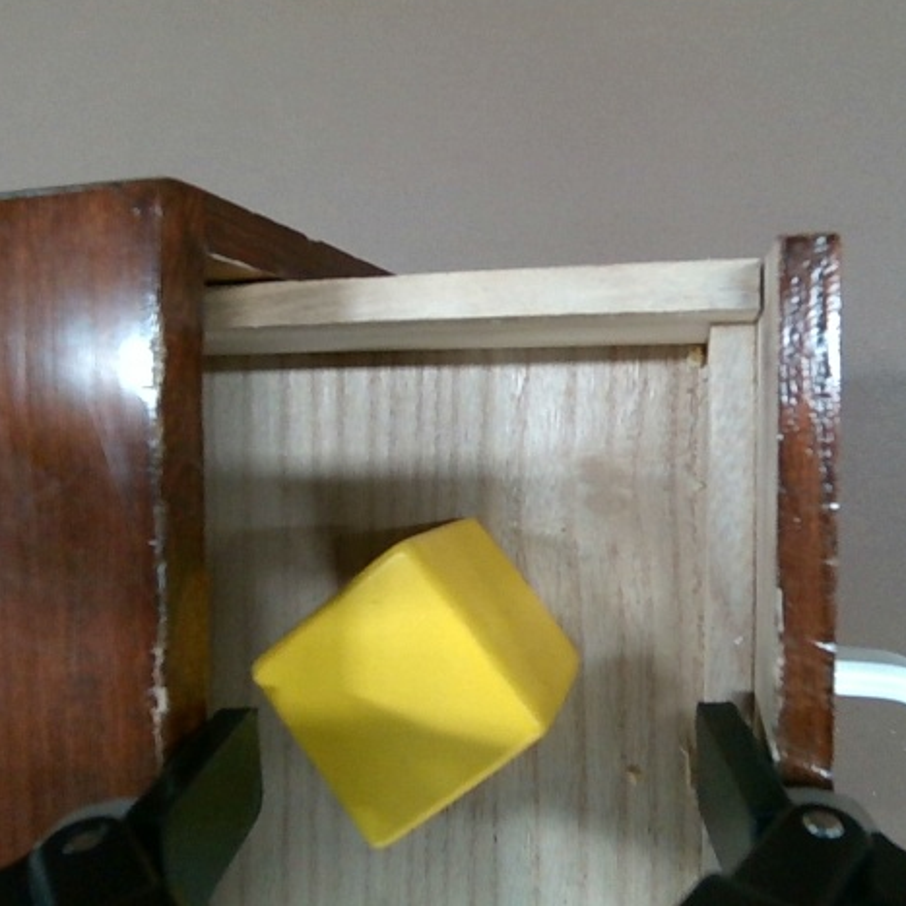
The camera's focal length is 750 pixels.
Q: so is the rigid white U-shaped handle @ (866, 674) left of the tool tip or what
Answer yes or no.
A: No
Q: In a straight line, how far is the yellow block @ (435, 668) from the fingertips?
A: Looks like 2.0 cm.
